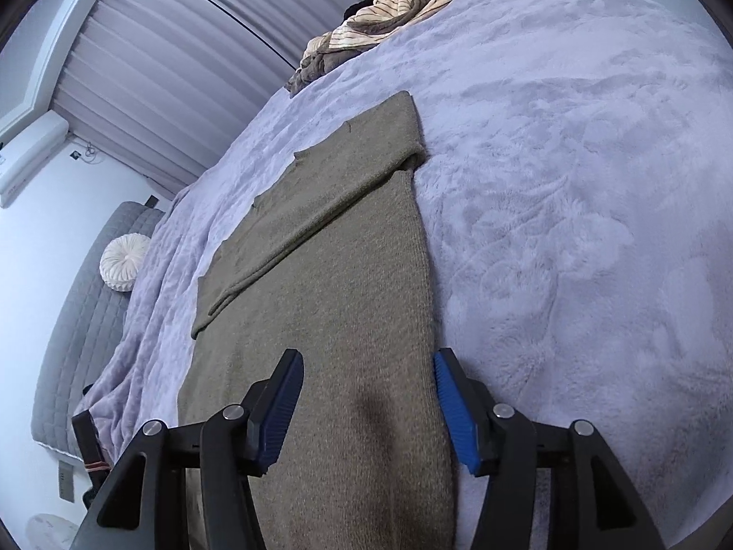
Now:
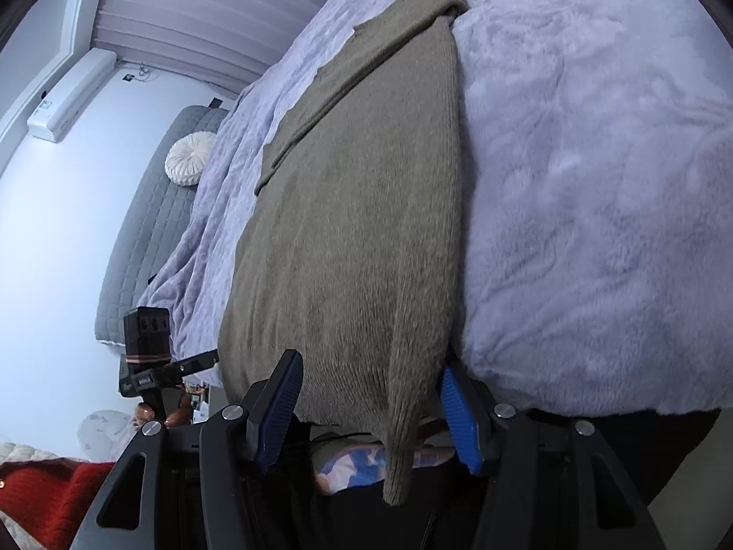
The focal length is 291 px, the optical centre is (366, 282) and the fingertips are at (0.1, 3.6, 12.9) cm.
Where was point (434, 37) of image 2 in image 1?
[394, 203]
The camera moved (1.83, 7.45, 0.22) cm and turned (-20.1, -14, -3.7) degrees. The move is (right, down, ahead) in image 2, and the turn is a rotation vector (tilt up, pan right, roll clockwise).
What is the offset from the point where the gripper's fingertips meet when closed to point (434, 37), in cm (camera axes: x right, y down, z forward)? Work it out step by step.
In image 1: (394, 203)
Lens distortion: too large to triangulate
Estimated depth ≈ 16.6 cm
Right of the camera ≈ 5.5 cm
Down from the camera ≈ -19.6 cm
Offset = (right, down, depth) - fingertips = (5.5, -19.6, 16.6) - (0.1, 3.6, 12.9) = (5.4, -23.2, 3.7) cm
If I closed now, would that point be between the fingertips? no
